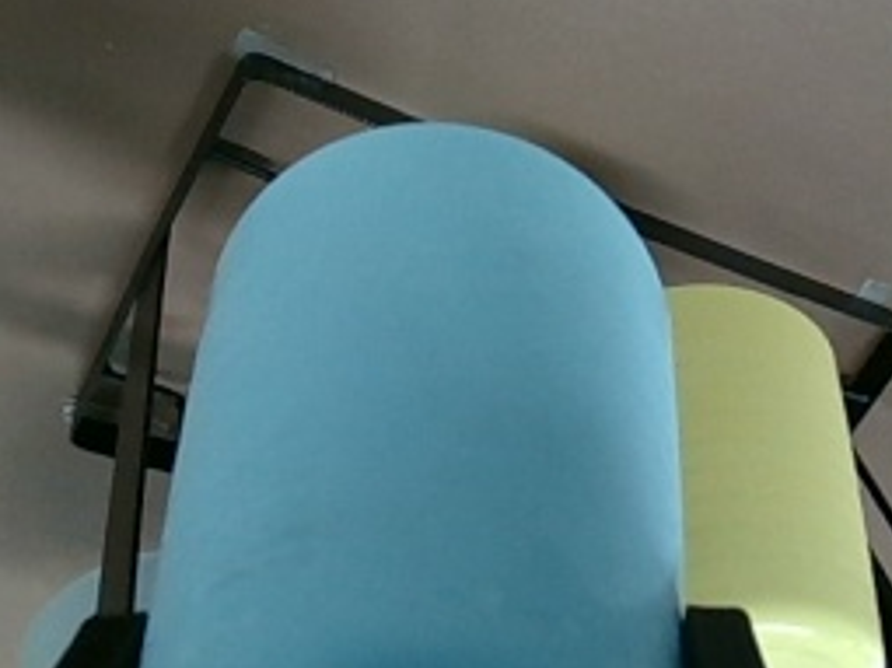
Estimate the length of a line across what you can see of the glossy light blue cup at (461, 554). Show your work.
Physical span ≈ 5.7 cm
Endpoints: (162, 554), (680, 554)
Apparent span = 680 − 162 = 518 px
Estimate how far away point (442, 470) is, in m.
0.141
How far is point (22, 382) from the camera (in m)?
0.397
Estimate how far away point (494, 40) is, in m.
0.370
